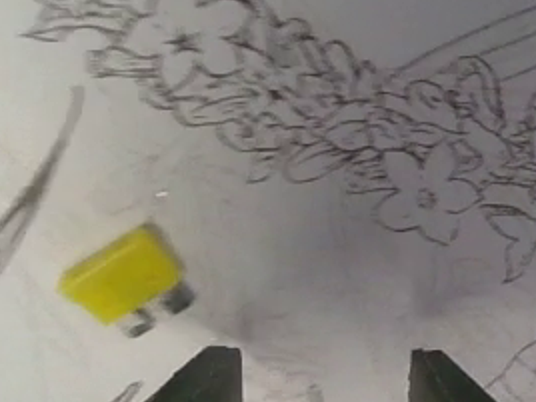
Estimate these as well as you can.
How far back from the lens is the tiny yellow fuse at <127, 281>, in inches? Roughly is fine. 6 in.
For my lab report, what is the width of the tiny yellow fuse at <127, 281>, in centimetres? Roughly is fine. I'd put it at 2 cm.
